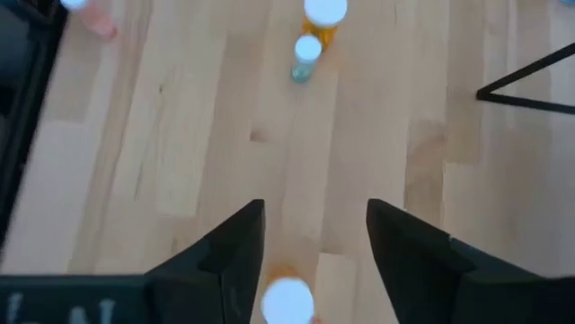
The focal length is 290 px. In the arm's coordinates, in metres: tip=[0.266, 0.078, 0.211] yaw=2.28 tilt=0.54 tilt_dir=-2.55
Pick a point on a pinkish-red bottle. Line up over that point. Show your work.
Pinkish-red bottle: pixel (96, 19)
Going straight down, the gripper lands at: (283, 211)
Gap right in the picture ≈ -0.206 m
Gap up in the picture ≈ 0.203 m
Picture right, in the arm's axes = (cos(yaw), sin(yaw)) = (cos(2.28), sin(2.28)) = (-0.651, 0.759)
Picture up, in the arm's axes = (-sin(yaw), cos(yaw)) = (-0.759, -0.651)
Move = gap right × picture right + gap up × picture up = -0.206 × (-0.651, 0.759) + 0.203 × (-0.759, -0.651) = (-0.020, -0.289) m
New position = tip + move = (0.266, 0.078) + (-0.020, -0.289) = (0.246, -0.211) m
Length of the move = √((-0.020)² + (-0.289)²) = 0.290 m
Lined up to begin with (within 0.02 m)? 0.290 ≥ 0.02, so no
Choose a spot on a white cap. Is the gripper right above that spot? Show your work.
White cap: pixel (288, 298)
Going straight down, the gripper lands at: (283, 211)
Gap right in the picture ≈ 0.001 m
Gap up in the picture ≈ -0.075 m
Picture right, in the arm's axes = (cos(yaw), sin(yaw)) = (cos(2.28), sin(2.28)) = (-0.651, 0.759)
Picture up, in the arm's axes = (-sin(yaw), cos(yaw)) = (-0.759, -0.651)
Move = gap right × picture right + gap up × picture up = 0.001 × (-0.651, 0.759) + (-0.075) × (-0.759, -0.651) = (0.056, 0.050) m
New position = tip + move = (0.266, 0.078) + (0.056, 0.050) = (0.322, 0.128) m
Length of the move = √(0.056² + 0.050²) = 0.075 m
Lined up (within 0.02 m)? 0.075 ≥ 0.02, so no
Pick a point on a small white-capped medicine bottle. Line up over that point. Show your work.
Small white-capped medicine bottle: pixel (308, 44)
Going straight down, the gripper lands at: (283, 211)
Gap right in the picture ≈ 0.021 m
Gap up in the picture ≈ 0.167 m
Picture right, in the arm's axes = (cos(yaw), sin(yaw)) = (cos(2.28), sin(2.28)) = (-0.651, 0.759)
Picture up, in the arm's axes = (-sin(yaw), cos(yaw)) = (-0.759, -0.651)
Move = gap right × picture right + gap up × picture up = 0.021 × (-0.651, 0.759) + 0.167 × (-0.759, -0.651) = (-0.140, -0.093) m
New position = tip + move = (0.266, 0.078) + (-0.140, -0.093) = (0.126, -0.015) m
Length of the move = √((-0.140)² + (-0.093)²) = 0.168 m
Lined up to begin with (within 0.02 m)? 0.168 ≥ 0.02, so no
